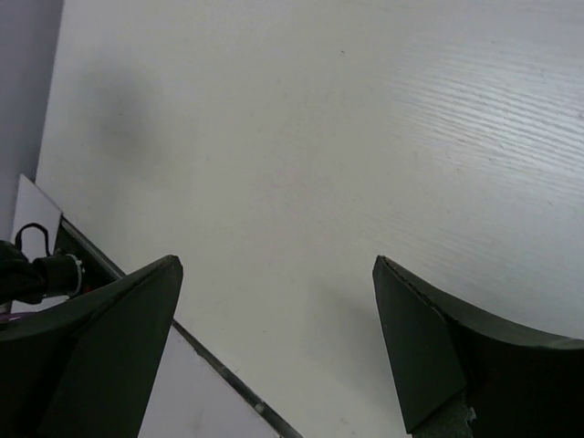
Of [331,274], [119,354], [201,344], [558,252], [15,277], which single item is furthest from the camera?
[15,277]

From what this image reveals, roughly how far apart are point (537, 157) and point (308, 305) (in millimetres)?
212

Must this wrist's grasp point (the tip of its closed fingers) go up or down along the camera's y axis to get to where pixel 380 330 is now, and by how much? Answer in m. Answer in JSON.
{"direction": "down", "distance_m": 0.070}

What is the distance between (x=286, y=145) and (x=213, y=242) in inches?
5.51

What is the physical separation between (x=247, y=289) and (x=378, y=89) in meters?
0.23

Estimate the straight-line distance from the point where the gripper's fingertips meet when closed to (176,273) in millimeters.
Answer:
41

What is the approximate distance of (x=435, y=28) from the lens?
0.862ft

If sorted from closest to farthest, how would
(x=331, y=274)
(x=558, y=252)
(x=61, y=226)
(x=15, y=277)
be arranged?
(x=558, y=252) < (x=331, y=274) < (x=15, y=277) < (x=61, y=226)

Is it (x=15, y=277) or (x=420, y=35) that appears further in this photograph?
(x=15, y=277)

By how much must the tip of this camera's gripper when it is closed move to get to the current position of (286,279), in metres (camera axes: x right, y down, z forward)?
(0.000, 0.037, 0.196)

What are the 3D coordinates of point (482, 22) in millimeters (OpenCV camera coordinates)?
(132, -141, 245)

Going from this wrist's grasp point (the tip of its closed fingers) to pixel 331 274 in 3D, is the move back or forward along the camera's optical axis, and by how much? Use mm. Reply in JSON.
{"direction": "forward", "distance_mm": 167}

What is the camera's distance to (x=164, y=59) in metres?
0.45

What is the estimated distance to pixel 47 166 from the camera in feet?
2.16

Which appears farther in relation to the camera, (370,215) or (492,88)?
(370,215)

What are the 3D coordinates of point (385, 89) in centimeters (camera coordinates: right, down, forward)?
(7.5, -10.8, 28.5)

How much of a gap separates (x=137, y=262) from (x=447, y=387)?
18.96 inches

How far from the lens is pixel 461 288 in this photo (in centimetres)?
25.5

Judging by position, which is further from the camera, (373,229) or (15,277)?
(15,277)

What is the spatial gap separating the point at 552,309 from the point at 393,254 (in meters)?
0.11

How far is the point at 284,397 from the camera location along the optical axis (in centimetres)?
35.0

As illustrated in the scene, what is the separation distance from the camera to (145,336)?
0.372ft

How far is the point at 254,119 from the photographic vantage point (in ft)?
1.20

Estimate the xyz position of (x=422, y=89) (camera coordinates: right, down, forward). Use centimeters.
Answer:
(9.9, -10.2, 26.9)

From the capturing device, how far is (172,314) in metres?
0.14

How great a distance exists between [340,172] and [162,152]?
0.26m

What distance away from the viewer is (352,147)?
0.30 metres
